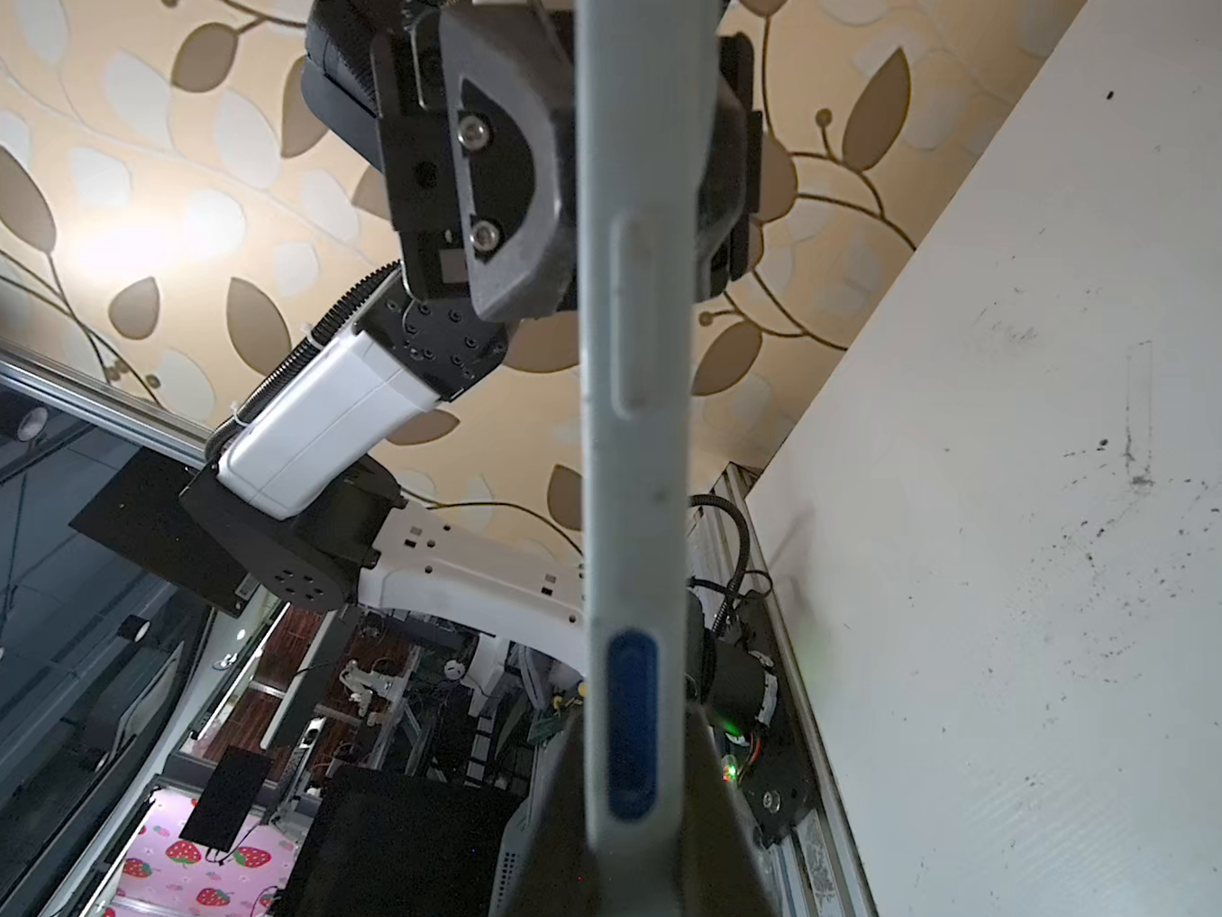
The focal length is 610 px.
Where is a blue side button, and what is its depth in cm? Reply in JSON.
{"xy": [633, 659], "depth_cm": 6.4}
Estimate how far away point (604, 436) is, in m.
0.06
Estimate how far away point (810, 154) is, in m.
0.65
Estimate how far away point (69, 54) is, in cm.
58.7
